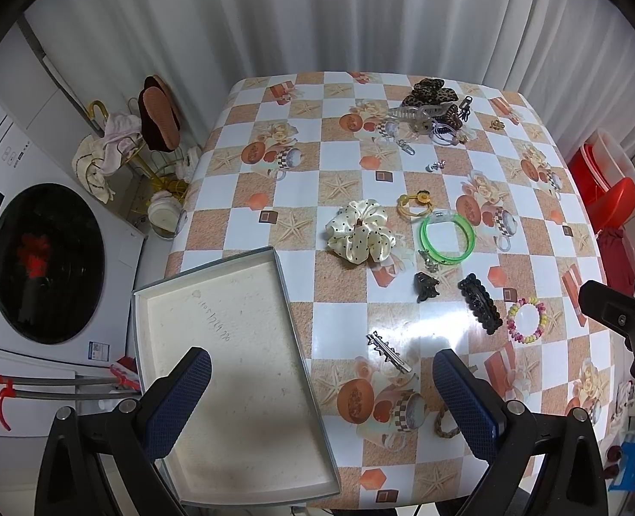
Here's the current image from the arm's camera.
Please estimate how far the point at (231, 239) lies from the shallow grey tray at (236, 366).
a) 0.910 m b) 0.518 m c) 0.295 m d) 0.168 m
d) 0.168 m
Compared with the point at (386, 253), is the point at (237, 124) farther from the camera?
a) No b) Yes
b) Yes
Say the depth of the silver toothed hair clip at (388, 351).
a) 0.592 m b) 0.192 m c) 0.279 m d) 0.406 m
c) 0.279 m
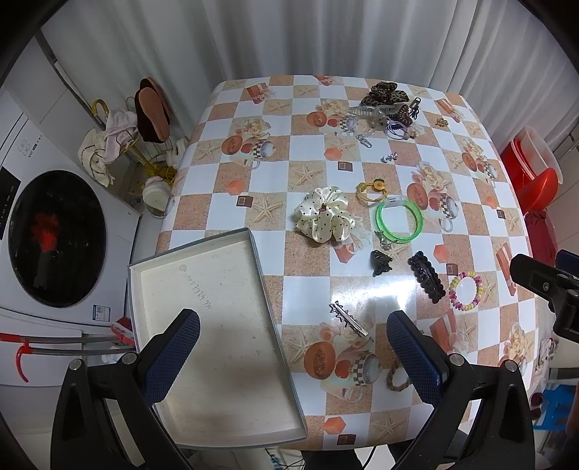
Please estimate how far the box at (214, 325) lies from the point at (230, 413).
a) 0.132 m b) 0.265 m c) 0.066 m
a) 0.132 m
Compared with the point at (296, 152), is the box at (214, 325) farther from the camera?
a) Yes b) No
b) No
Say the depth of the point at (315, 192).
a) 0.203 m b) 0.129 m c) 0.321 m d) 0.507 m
c) 0.321 m
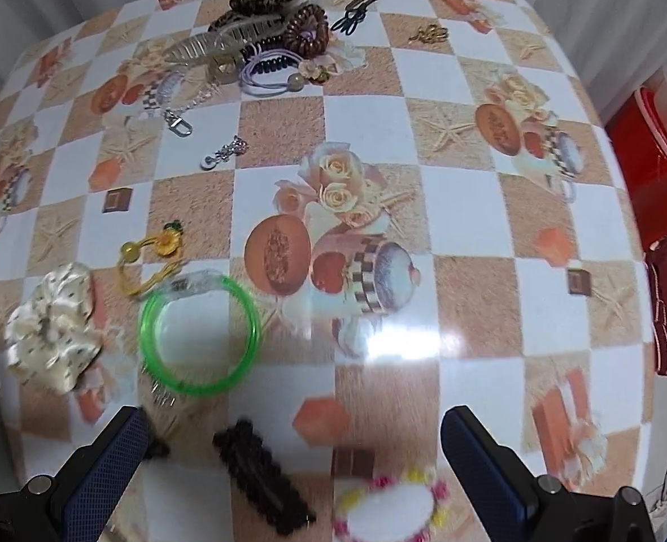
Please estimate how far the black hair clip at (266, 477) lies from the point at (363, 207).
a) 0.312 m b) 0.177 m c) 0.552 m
b) 0.177 m
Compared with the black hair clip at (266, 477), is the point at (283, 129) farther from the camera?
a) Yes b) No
a) Yes
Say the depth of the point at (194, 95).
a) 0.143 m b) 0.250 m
b) 0.250 m
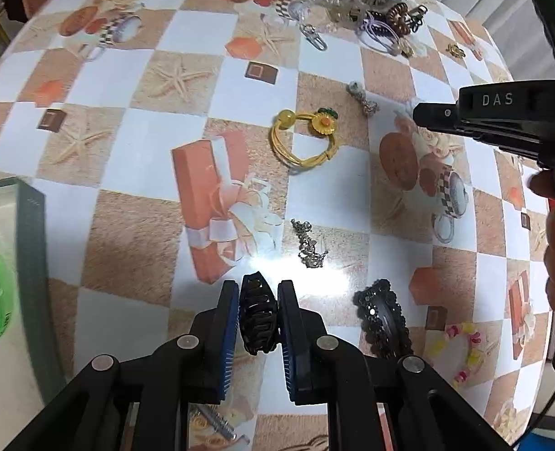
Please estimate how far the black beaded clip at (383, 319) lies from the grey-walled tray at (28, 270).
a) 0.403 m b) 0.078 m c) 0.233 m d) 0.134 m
c) 0.233 m
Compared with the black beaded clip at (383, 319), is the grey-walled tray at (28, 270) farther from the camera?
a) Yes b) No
b) No
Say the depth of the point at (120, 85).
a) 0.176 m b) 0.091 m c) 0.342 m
a) 0.176 m
